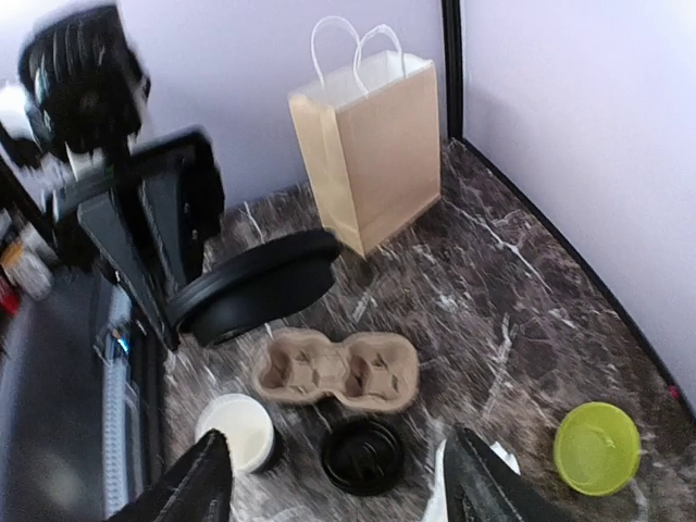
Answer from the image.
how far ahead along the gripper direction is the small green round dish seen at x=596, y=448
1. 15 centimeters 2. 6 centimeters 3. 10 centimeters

1. 15 centimeters

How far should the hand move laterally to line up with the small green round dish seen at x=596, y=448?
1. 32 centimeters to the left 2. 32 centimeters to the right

2. 32 centimeters to the right

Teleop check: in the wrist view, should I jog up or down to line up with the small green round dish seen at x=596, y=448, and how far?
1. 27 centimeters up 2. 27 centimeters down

2. 27 centimeters down

